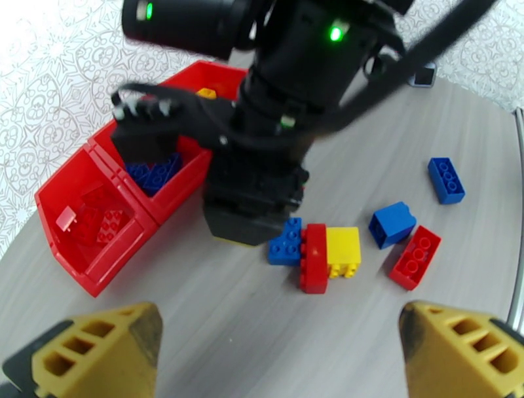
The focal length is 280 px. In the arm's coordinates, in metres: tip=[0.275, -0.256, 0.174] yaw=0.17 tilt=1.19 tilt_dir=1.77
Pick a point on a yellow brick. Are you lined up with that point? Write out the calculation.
Yellow brick: pixel (344, 258)
Where the gripper would land if lowered vertically: (291, 359)
Gap right in the image ≈ 0.054 m
Gap up in the image ≈ 0.087 m
Image right, in the arm's axes = (cos(yaw), sin(yaw)) = (cos(0.17), sin(0.17)) = (0.986, 0.169)
Image up, in the arm's axes = (-sin(yaw), cos(yaw)) = (-0.169, 0.986)
Move = gap right * image right + gap up * image up = 0.054 * (0.986, 0.169) + 0.087 * (-0.169, 0.986) = (0.039, 0.095) m
Goal = tip + move = (0.275, -0.256) + (0.039, 0.095) = (0.314, -0.161) m
Length of the move = sqrt(0.039^2 + 0.095^2) = 0.103 m
Lined up (within 0.02 m)? 0.103 >= 0.02, so no
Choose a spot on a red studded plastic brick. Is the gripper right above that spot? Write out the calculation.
Red studded plastic brick: pixel (408, 271)
Where the gripper would land if lowered vertically: (291, 359)
Gap right in the image ≈ 0.119 m
Gap up in the image ≈ 0.070 m
Image right, in the arm's axes = (cos(yaw), sin(yaw)) = (cos(0.17), sin(0.17)) = (0.986, 0.169)
Image up, in the arm's axes = (-sin(yaw), cos(yaw)) = (-0.169, 0.986)
Move = gap right * image right + gap up * image up = 0.119 * (0.986, 0.169) + 0.070 * (-0.169, 0.986) = (0.106, 0.089) m
Goal = tip + move = (0.275, -0.256) + (0.106, 0.089) = (0.381, -0.167) m
Length of the move = sqrt(0.106^2 + 0.089^2) = 0.138 m
Lined up (within 0.02 m)? 0.138 >= 0.02, so no
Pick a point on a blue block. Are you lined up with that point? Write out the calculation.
Blue block: pixel (448, 187)
Where the gripper would land if lowered vertically: (291, 359)
Gap right in the image ≈ 0.206 m
Gap up in the image ≈ 0.168 m
Image right, in the arm's axes = (cos(yaw), sin(yaw)) = (cos(0.17), sin(0.17)) = (0.986, 0.169)
Image up, in the arm's axes = (-sin(yaw), cos(yaw)) = (-0.169, 0.986)
Move = gap right * image right + gap up * image up = 0.206 * (0.986, 0.169) + 0.168 * (-0.169, 0.986) = (0.175, 0.200) m
Goal = tip + move = (0.275, -0.256) + (0.175, 0.200) = (0.450, -0.056) m
Length of the move = sqrt(0.175^2 + 0.200^2) = 0.266 m
Lined up (within 0.02 m)? 0.266 >= 0.02, so no
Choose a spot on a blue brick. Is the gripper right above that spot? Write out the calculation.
Blue brick: pixel (284, 247)
Where the gripper would land if lowered vertically: (291, 359)
Gap right in the image ≈ -0.002 m
Gap up in the image ≈ 0.110 m
Image right, in the arm's axes = (cos(yaw), sin(yaw)) = (cos(0.17), sin(0.17)) = (0.986, 0.169)
Image up, in the arm's axes = (-sin(yaw), cos(yaw)) = (-0.169, 0.986)
Move = gap right * image right + gap up * image up = -0.002 * (0.986, 0.169) + 0.110 * (-0.169, 0.986) = (-0.021, 0.108) m
Goal = tip + move = (0.275, -0.256) + (-0.021, 0.108) = (0.254, -0.148) m
Length of the move = sqrt((-0.021)^2 + 0.108^2) = 0.110 m
Lined up (within 0.02 m)? 0.110 >= 0.02, so no
